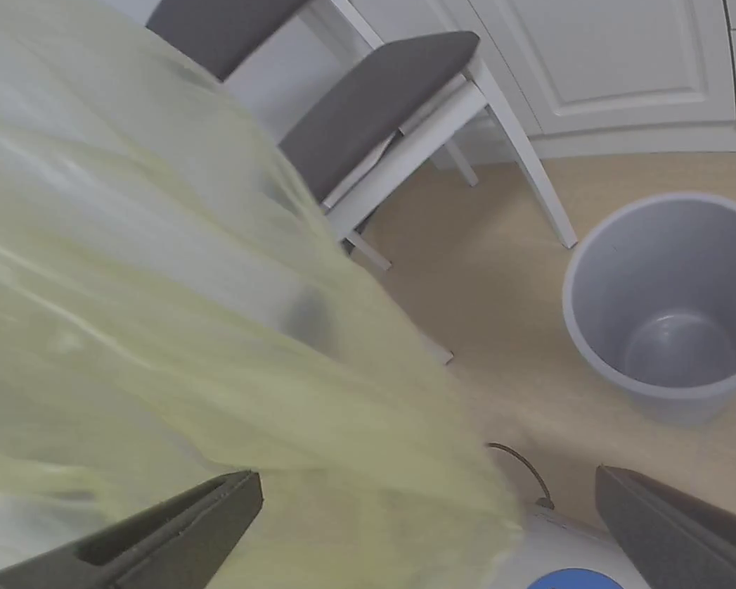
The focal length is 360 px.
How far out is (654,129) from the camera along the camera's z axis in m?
0.53

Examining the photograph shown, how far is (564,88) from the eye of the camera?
0.57 m

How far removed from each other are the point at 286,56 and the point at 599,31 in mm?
827

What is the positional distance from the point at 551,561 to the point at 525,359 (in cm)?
40.0

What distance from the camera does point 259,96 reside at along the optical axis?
3.060 feet

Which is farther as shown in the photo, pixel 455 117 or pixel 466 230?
pixel 466 230

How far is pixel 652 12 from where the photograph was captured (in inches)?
13.80

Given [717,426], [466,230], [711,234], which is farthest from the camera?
[466,230]

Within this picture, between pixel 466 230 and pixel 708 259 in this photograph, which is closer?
pixel 708 259

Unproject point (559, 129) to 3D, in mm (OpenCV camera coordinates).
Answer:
(400, -357, 668)

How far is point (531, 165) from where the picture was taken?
1.651ft

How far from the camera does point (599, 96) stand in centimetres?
54.4

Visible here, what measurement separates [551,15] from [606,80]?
0.507 feet

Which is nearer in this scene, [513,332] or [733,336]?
[733,336]

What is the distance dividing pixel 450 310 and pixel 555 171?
41.0 centimetres

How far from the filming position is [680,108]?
45.1 cm

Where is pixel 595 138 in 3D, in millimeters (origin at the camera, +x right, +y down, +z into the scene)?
(471, -332, 637)

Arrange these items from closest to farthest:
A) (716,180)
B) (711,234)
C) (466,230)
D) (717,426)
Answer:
(711,234) < (717,426) < (716,180) < (466,230)

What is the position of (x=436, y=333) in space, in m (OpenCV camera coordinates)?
(0.145, 0.083, 0.757)

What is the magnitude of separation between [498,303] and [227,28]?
0.74m

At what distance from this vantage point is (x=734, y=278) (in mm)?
286

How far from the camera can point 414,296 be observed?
2.818 feet

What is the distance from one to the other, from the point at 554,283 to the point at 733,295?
32.7cm
